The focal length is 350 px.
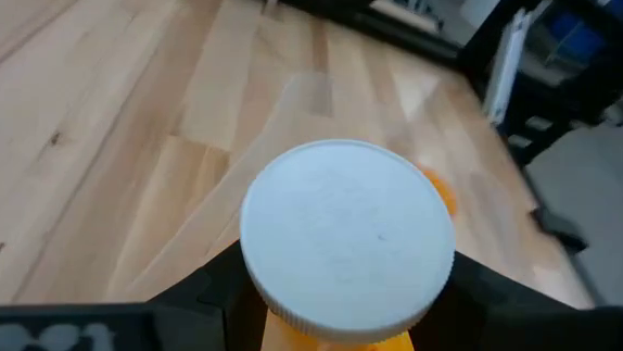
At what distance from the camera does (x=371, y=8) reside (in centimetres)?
53.6

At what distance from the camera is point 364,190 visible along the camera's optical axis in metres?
0.08

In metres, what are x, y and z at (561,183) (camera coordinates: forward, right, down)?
(2.226, 1.568, 0.048)

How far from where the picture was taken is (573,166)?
8.080ft

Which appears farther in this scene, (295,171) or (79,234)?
(79,234)

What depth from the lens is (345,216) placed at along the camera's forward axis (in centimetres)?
7.4

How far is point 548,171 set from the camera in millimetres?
2287

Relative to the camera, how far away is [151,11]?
13.43 inches

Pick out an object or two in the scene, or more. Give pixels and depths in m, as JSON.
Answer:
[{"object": "white cap", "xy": [348, 235], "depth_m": 0.072}]

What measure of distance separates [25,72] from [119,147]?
89 millimetres

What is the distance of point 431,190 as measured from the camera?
7.9 centimetres

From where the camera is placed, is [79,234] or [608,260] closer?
[79,234]

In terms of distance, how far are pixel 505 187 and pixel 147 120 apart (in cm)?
35.3

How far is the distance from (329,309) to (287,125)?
25.0cm

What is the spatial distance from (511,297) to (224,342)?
5.1 centimetres

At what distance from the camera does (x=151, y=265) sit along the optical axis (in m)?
0.18

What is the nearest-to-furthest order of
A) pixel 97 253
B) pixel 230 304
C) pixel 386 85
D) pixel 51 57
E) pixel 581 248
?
pixel 230 304 < pixel 97 253 < pixel 51 57 < pixel 581 248 < pixel 386 85

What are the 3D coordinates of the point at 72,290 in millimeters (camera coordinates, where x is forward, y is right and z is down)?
(160, -112, 54)
